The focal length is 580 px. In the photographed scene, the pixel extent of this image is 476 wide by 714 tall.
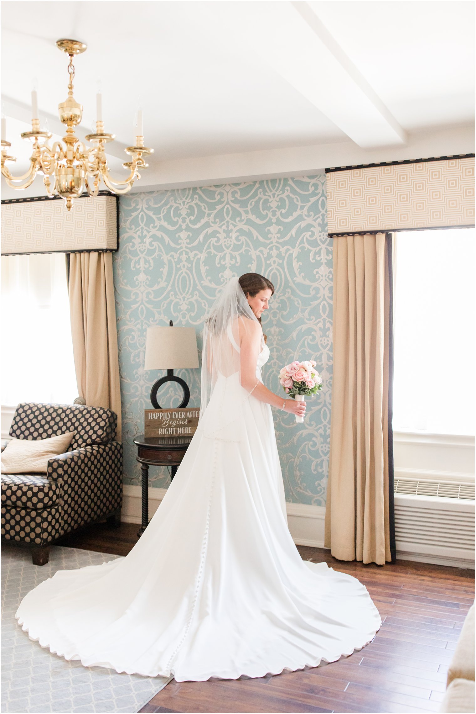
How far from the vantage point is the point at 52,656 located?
8.63ft

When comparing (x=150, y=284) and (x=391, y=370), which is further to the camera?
(x=150, y=284)

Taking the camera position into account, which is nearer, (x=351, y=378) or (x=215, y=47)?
(x=215, y=47)

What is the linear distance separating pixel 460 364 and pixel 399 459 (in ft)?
2.58

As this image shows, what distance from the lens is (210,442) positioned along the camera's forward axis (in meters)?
3.21

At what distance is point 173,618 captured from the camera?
9.02 ft

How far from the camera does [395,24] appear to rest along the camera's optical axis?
2322 mm

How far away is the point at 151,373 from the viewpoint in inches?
184

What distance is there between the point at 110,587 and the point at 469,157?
3287 millimetres

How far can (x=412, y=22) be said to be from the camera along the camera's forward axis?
2303mm

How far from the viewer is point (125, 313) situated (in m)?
4.75

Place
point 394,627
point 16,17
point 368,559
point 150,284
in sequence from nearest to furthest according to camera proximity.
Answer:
point 16,17
point 394,627
point 368,559
point 150,284

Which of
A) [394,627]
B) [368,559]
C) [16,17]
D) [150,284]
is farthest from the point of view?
[150,284]

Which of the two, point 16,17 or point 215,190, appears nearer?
point 16,17

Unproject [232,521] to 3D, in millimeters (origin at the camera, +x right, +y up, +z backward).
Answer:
(-29, -864, -3061)

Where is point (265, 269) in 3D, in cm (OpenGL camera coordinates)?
(20, 64, -427)

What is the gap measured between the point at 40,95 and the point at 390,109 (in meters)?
1.94

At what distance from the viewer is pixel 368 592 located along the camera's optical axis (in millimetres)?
3357

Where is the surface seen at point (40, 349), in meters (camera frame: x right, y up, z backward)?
(-1.77, 0.07, -5.21)

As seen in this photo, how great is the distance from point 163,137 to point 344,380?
2.00m

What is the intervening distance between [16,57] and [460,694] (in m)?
2.98

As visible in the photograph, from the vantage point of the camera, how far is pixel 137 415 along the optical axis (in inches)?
186

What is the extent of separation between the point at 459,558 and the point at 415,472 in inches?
24.0
